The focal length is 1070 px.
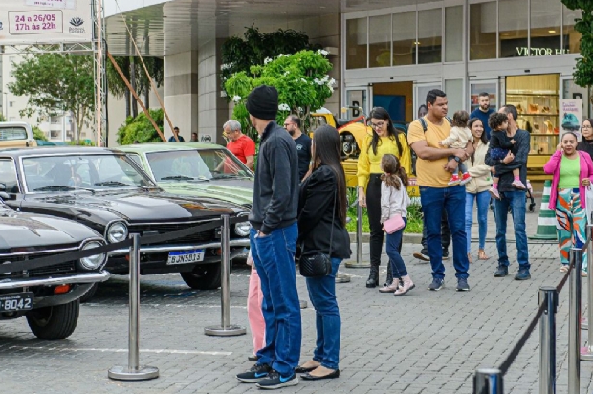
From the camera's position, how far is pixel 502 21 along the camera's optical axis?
87.1 ft

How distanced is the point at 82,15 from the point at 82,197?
17780 mm

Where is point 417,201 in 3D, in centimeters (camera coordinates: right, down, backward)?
(210, 7, -1855)

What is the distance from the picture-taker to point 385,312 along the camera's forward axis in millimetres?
10482

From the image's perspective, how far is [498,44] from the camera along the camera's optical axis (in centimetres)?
2674

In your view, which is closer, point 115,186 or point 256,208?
point 256,208

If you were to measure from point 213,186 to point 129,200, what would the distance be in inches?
75.5

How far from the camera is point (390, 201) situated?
11.0 meters

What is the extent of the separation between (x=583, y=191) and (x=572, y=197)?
16 centimetres

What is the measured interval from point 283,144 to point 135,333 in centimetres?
179

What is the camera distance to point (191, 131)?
42.7 m

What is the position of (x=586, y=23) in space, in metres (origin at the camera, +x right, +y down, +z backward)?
(6.06, -3.62, -22.16)

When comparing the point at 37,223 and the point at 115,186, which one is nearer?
the point at 37,223

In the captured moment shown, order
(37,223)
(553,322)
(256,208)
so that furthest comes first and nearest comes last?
1. (37,223)
2. (256,208)
3. (553,322)

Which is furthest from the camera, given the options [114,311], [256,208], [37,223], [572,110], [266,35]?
[266,35]

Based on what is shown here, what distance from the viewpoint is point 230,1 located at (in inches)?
1139

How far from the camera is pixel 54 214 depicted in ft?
36.8

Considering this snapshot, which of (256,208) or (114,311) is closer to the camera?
(256,208)

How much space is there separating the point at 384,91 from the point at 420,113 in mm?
8417

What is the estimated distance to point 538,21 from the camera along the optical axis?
2570cm

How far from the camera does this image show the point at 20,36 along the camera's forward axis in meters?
29.3

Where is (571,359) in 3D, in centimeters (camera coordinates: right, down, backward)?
(165, 97, -642)

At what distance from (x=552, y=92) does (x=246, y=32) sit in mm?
12002
